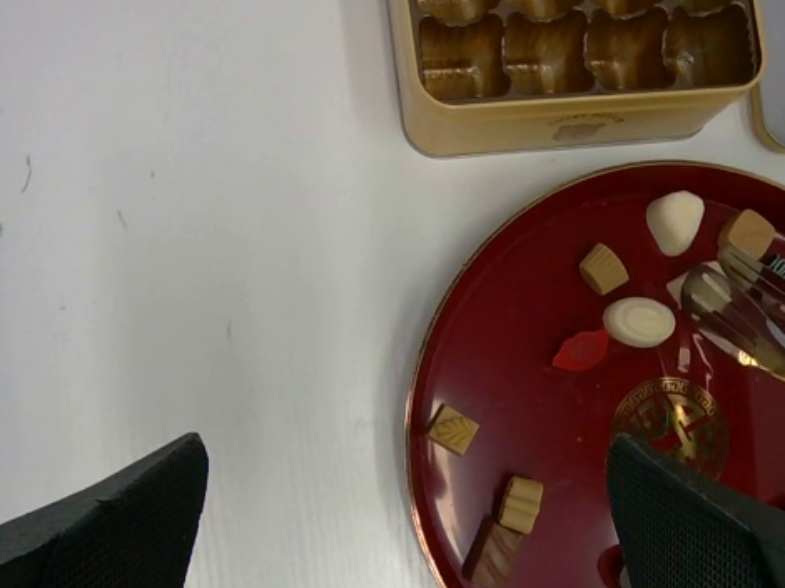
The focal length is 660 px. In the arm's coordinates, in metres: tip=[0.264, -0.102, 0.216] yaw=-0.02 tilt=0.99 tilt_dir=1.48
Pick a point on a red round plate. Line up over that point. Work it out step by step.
Red round plate: pixel (521, 298)
Going straight down, the gripper lands at: (371, 451)
Offset right in the image ≈ 0.081 m
Offset up in the image ≈ 0.083 m
Image right, in the arm's axes = (cos(yaw), sin(yaw)) = (cos(-0.02), sin(-0.02)) = (1.000, -0.020)
Image up, in the arm's axes = (-sin(yaw), cos(yaw)) = (0.020, 1.000)
Move = offset right × image right + offset up × image up = 0.081 × (1.000, -0.020) + 0.083 × (0.020, 1.000) = (0.083, 0.081) m
Target = tip + move = (0.264, -0.102) + (0.083, 0.081) = (0.347, -0.021) m
Distance to move = √(0.083² + 0.081²) = 0.116 m
Lined up before the move (within 0.02 m)? 0.116 ≥ 0.02, so no
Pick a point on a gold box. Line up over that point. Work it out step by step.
Gold box: pixel (513, 59)
Going straight down, the gripper lands at: (371, 451)
Offset right in the image ≈ 0.075 m
Offset up in the image ≈ 0.211 m
Image right, in the arm's axes = (cos(yaw), sin(yaw)) = (cos(-0.02), sin(-0.02)) = (1.000, -0.020)
Image up, in the arm's axes = (-sin(yaw), cos(yaw)) = (0.020, 1.000)
Move = offset right × image right + offset up × image up = 0.075 × (1.000, -0.020) + 0.211 × (0.020, 1.000) = (0.079, 0.209) m
Target = tip + move = (0.264, -0.102) + (0.079, 0.209) = (0.343, 0.107) m
Distance to move = √(0.079² + 0.209²) = 0.223 m
Lined up before the move (within 0.02 m)? 0.223 ≥ 0.02, so no
